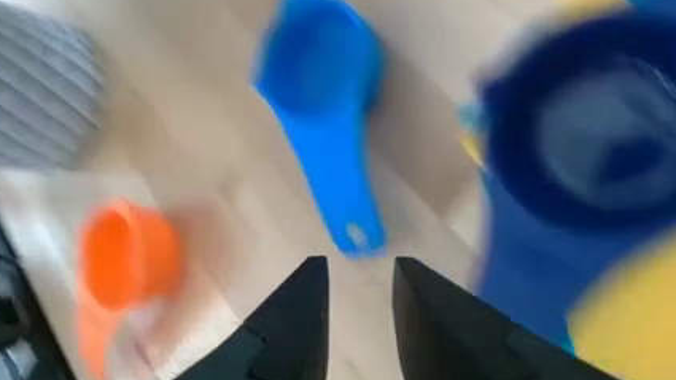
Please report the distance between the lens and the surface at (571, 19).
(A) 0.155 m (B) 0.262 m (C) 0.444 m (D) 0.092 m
(A) 0.155 m
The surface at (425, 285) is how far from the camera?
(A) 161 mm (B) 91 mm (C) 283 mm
(B) 91 mm
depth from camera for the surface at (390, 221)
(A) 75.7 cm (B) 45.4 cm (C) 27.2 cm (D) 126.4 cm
(C) 27.2 cm
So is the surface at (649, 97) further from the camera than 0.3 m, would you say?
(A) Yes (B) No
(B) No
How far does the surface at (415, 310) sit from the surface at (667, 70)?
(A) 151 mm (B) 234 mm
(A) 151 mm
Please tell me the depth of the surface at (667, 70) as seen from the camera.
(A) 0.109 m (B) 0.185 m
(B) 0.185 m
